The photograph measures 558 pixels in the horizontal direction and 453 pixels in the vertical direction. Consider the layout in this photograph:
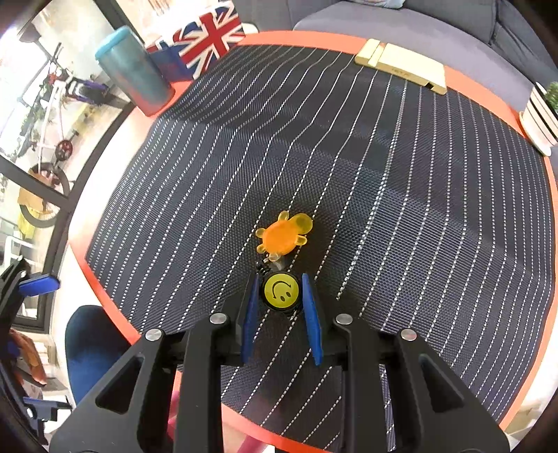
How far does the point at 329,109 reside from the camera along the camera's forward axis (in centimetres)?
19.1

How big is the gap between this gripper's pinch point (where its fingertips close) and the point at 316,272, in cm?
3.2

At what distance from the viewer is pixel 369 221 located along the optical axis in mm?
147

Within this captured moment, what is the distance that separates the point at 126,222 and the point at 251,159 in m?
0.164

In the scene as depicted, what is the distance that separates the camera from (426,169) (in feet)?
0.499

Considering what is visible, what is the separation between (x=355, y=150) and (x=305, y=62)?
0.559 feet

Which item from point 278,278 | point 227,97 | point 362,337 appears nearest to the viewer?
point 362,337

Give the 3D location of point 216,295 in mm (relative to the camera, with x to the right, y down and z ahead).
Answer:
(-49, 54, 157)

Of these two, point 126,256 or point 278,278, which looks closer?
point 278,278

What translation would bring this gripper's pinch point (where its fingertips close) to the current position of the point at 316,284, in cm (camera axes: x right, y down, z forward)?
(2.5, 0.4, 1.7)

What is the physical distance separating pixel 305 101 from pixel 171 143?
0.161m

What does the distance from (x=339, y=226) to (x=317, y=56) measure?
249mm

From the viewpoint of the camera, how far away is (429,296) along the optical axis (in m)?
0.124

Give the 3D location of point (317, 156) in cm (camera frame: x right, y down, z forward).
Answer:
(3.1, -5.6, 16.6)

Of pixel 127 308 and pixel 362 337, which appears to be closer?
pixel 362 337

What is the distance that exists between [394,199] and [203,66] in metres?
0.342

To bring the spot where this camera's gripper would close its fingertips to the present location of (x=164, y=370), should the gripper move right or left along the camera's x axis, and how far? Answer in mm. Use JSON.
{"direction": "left", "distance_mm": 41}

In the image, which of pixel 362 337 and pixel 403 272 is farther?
pixel 403 272

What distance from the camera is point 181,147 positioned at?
212 millimetres

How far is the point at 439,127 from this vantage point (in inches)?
6.35

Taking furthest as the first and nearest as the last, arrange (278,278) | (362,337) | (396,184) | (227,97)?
1. (227,97)
2. (396,184)
3. (278,278)
4. (362,337)

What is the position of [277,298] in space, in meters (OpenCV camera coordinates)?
(-0.001, 0.040, 0.114)

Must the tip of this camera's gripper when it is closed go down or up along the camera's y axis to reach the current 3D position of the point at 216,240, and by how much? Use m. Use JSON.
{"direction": "up", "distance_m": 0.024}

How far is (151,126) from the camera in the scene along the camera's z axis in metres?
0.243

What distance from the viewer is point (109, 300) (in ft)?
0.581

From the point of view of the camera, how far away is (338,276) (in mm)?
144
